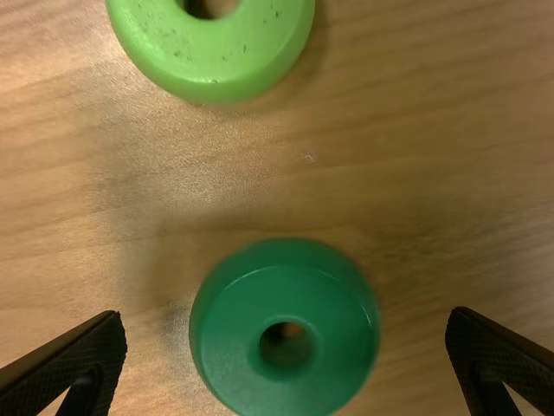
I'm trying to figure out how much farther back pixel 236,309 is than pixel 505,382. Any idea (mm)? Format: JSON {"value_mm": 31}
Estimate the camera's range to pixel 202,200. (Unit: mm) Format: JSON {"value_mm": 107}
How far does pixel 84,314 lie from the point of view of this shot (mm)? Format: JSON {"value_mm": 113}
In this picture, how far from the camera is pixel 223,81 (mm)? Format: JSON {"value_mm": 82}
